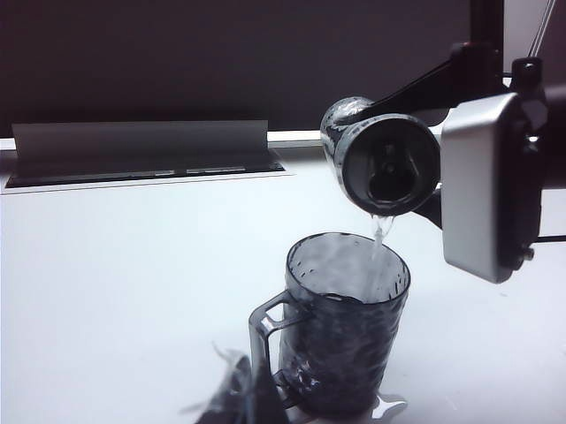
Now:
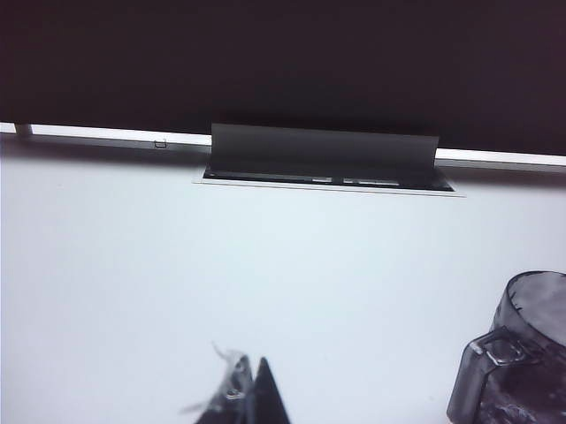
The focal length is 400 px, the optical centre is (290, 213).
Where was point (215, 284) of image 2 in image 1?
[13, 307]
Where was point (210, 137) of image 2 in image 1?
[13, 140]
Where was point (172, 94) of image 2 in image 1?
out of view
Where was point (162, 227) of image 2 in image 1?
out of view
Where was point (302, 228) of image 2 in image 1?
[126, 228]
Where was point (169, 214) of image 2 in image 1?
out of view
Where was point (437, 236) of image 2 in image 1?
[266, 215]
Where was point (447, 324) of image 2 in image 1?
[269, 297]
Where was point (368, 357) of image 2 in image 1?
[188, 347]
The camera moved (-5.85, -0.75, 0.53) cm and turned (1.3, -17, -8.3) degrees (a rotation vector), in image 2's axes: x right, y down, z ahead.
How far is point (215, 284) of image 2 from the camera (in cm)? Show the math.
Match in image 1: (13, 307)
Lens distortion: small
Without the rotation = (13, 307) rotated by (-1.3, 17, 8.3) degrees = (152, 275)
Parallax in x = 152 - 215 = -63 px
Pixels from centre = 152 - 290 = -138 px
Depth = (focal length · move right - pixels from centre · move ahead) / parallax = (400 · (-5.85) - (-138) · 0.53) / (-63) = (-2340 - (-73.14)) / (-63) = -2266.86 / (-63) = 36.0 cm
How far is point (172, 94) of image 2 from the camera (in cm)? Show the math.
Match in image 1: out of view, so can't triangulate
Depth by eye ≈ 61.3 cm
